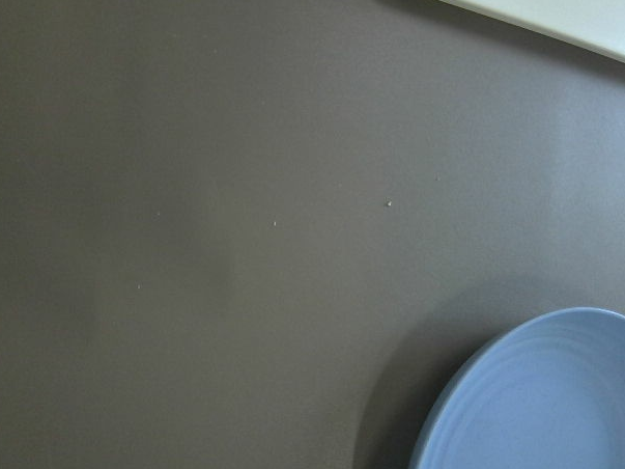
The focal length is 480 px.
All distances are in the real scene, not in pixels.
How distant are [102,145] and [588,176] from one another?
0.294 m

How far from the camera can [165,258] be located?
227 mm

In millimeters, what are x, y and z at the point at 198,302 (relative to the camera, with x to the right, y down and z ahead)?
(-55, 33, 232)

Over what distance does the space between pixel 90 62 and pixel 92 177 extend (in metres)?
0.051

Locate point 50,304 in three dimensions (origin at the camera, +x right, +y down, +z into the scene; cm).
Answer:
(-11.4, 3.1, 21.1)

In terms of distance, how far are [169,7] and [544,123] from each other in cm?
23.0

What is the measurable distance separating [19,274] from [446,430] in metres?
0.228

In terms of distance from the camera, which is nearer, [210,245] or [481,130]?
[210,245]

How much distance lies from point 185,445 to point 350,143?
173mm

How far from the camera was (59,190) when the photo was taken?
0.212 m

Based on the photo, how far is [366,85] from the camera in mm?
263

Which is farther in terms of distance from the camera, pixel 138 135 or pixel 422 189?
pixel 422 189

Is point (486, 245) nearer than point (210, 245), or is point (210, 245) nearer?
point (210, 245)

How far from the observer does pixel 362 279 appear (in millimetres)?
261

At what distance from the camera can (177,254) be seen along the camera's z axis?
0.229 metres

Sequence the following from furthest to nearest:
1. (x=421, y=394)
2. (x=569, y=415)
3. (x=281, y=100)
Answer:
(x=569, y=415) > (x=421, y=394) > (x=281, y=100)

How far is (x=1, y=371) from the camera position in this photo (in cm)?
20.4

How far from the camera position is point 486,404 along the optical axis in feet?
0.923

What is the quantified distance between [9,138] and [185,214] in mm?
79

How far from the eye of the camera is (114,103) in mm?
220

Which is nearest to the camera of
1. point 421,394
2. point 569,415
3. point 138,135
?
point 138,135

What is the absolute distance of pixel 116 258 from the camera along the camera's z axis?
220mm

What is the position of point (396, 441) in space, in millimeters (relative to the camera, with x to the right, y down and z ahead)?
(47, 116, 267)
